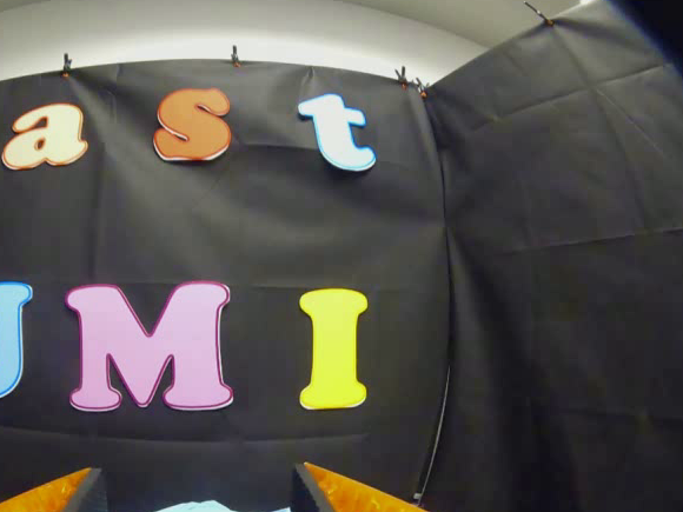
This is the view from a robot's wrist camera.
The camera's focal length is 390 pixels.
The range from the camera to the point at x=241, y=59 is 1167 millimeters.
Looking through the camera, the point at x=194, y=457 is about 665 millimeters away.
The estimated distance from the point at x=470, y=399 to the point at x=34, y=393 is 1047 millimeters.
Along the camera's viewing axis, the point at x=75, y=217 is 731 millimeters out.
